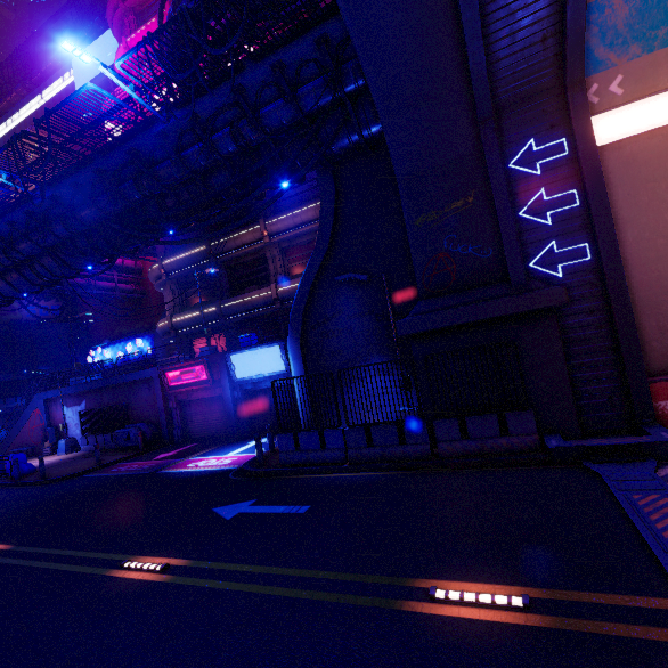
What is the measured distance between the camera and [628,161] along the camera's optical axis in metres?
9.63

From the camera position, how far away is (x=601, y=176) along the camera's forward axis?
914cm

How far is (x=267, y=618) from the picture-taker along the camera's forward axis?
16.1 feet

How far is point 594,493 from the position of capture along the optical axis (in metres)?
6.69

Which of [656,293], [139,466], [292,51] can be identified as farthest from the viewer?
[139,466]

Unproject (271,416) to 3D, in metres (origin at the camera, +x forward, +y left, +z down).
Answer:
(20.21, 3.44, 4.61)

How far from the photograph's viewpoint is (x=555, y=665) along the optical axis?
3.45 m

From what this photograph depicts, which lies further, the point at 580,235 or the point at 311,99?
the point at 311,99

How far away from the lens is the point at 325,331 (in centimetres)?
1601

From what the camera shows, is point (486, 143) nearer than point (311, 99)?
Yes

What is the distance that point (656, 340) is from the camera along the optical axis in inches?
370

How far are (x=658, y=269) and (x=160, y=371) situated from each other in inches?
909

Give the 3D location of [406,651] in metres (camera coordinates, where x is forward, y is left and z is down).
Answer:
(3.94, -0.80, 3.52)

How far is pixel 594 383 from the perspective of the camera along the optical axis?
30.8 ft

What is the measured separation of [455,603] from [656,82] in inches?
493

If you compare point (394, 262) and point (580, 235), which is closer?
point (580, 235)

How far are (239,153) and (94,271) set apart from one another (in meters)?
30.9

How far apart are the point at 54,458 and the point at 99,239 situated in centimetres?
1635

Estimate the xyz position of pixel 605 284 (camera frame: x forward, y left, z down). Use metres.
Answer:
(9.14, -6.87, -1.25)

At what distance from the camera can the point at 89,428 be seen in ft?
82.9

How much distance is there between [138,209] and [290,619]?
16428 millimetres

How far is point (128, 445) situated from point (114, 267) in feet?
82.6

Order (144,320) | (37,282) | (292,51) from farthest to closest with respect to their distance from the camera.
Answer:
(144,320)
(37,282)
(292,51)
